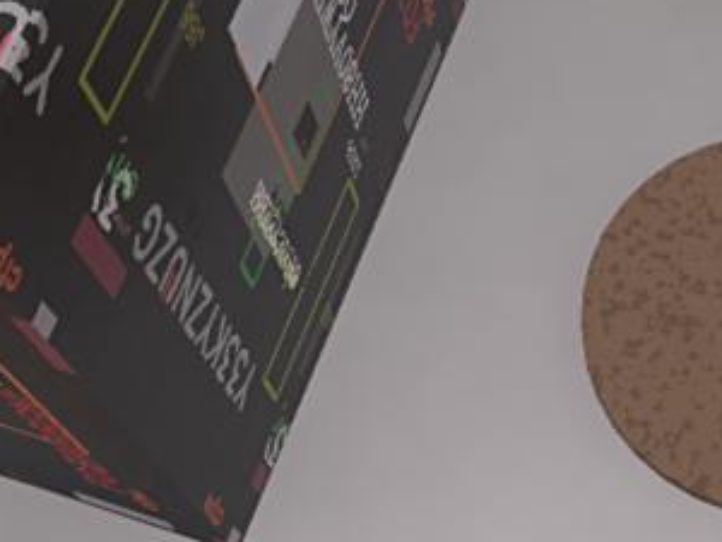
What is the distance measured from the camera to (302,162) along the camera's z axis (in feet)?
1.070

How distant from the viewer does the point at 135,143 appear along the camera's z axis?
10.10 inches

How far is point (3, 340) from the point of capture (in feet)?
0.847

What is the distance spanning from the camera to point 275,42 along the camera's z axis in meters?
0.296

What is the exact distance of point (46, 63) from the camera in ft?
0.739
